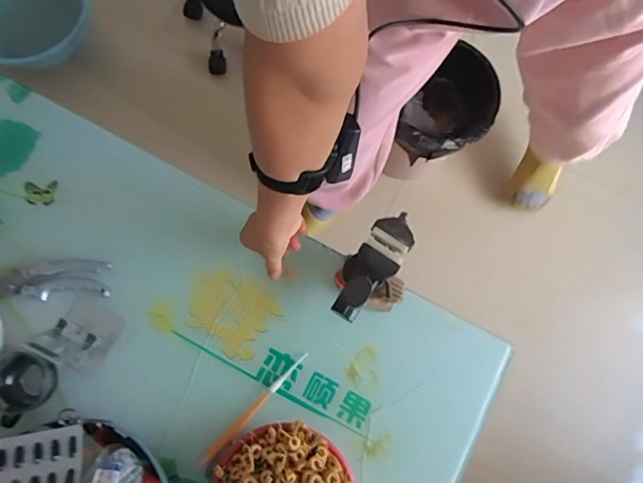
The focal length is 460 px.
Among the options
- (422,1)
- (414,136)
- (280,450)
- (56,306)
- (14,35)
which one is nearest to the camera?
(422,1)

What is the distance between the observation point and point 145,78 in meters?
1.201

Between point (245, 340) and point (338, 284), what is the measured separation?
0.527 feet

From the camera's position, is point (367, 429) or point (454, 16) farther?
point (367, 429)

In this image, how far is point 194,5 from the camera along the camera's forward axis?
4.010ft

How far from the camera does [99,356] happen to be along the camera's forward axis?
629 millimetres

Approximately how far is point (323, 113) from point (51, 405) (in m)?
0.553

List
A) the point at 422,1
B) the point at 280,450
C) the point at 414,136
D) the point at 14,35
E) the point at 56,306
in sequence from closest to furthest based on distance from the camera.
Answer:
the point at 422,1 → the point at 280,450 → the point at 56,306 → the point at 414,136 → the point at 14,35

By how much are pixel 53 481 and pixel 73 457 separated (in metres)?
0.030

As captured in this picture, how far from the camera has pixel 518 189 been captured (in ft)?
3.863

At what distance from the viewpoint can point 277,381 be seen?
641 mm

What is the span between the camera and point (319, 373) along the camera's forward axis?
65.5 cm

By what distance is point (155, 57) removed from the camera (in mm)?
1223

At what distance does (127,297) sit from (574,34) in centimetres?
66.1

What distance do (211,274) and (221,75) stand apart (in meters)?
0.733

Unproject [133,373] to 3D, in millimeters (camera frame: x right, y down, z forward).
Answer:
(-269, 189, 633)

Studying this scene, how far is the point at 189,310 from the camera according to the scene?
0.658 m

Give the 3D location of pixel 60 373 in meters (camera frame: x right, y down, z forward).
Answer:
(-0.369, 0.186, 0.615)

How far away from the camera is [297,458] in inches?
21.84

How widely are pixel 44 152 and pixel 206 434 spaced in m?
0.488

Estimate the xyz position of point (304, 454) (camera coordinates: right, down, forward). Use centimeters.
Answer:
(-2.2, 26.1, 56.0)

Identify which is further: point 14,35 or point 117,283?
point 14,35

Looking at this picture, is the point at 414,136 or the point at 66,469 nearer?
the point at 66,469
